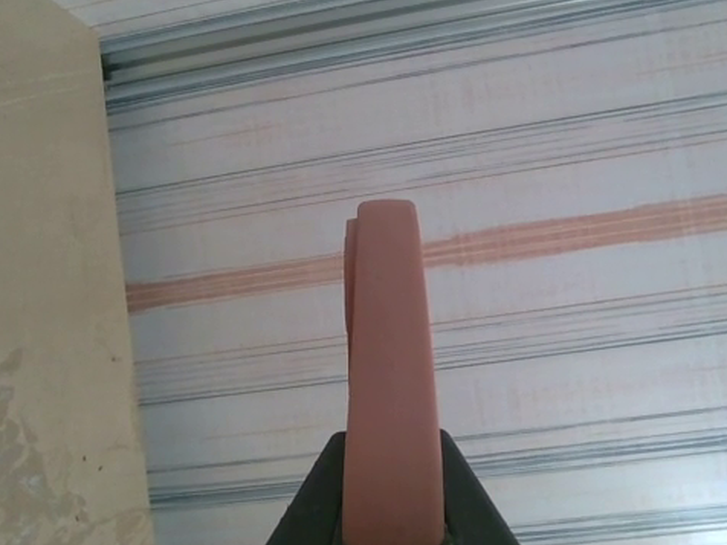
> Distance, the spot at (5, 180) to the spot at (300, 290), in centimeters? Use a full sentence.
The spot at (5, 180) and the spot at (300, 290) are 29.4 cm apart.
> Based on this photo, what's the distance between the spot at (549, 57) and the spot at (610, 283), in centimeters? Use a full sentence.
The distance separating the spot at (549, 57) and the spot at (610, 283) is roughly 24.3 cm.
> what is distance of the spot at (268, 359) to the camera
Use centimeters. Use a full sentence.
The spot at (268, 359) lies at roughly 65.1 cm from the camera.
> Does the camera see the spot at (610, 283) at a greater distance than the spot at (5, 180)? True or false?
true
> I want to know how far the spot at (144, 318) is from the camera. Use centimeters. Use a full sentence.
Looking through the camera, the spot at (144, 318) is about 67.1 cm away.
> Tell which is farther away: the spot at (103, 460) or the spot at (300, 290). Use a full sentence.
In this photo, of the spot at (103, 460) and the spot at (300, 290), the more distant one is the spot at (300, 290).
